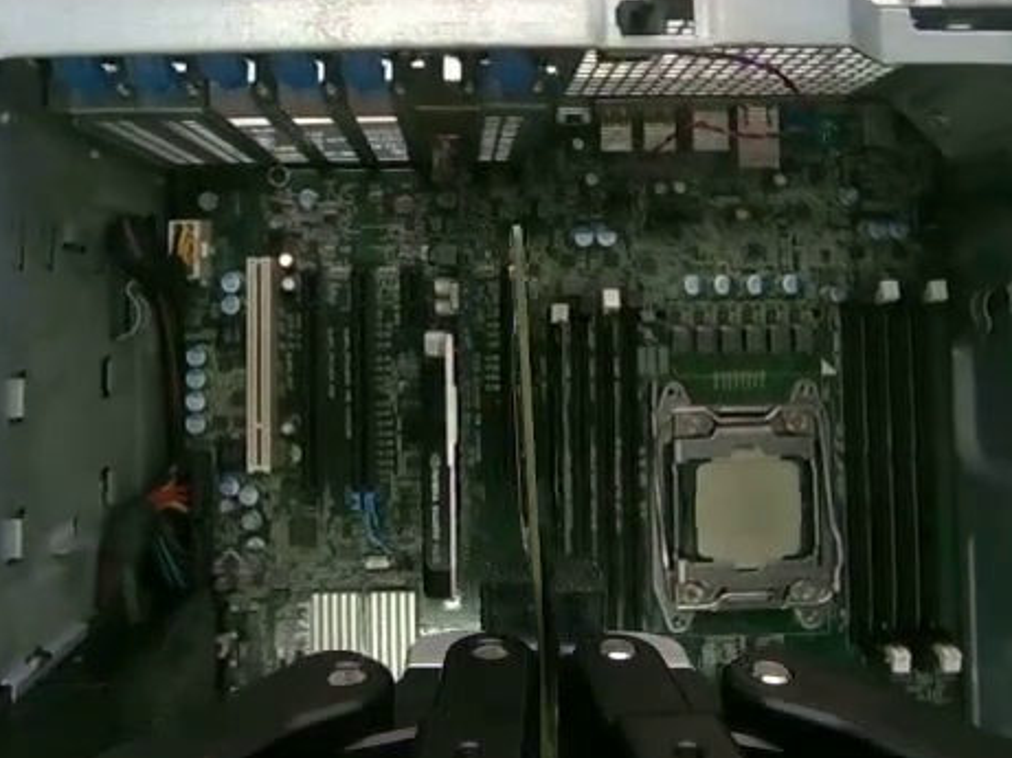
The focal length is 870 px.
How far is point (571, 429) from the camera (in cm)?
36.0
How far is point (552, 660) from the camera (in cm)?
13.3
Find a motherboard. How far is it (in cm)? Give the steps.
Pixel: (732, 306)
Edge pixels: (184, 430), (921, 399)
Apparent size = √((921 − 184)² + (430 − 399)²) = 738 px
True size ≈ 30.5 cm
Distance from the camera = focal length × true size ÷ apparent size = 870 × 30.5 ÷ 738 = 36.0 cm
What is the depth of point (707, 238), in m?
0.37
